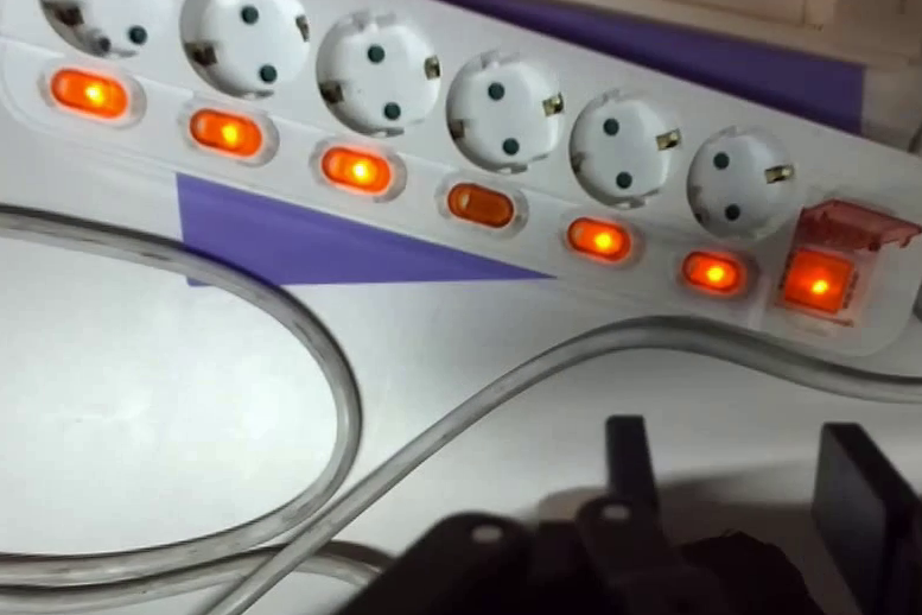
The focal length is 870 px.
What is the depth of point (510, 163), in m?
0.306
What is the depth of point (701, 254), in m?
0.307
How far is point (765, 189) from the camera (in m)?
0.319
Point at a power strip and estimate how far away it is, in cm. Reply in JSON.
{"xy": [288, 80], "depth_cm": 29.3}
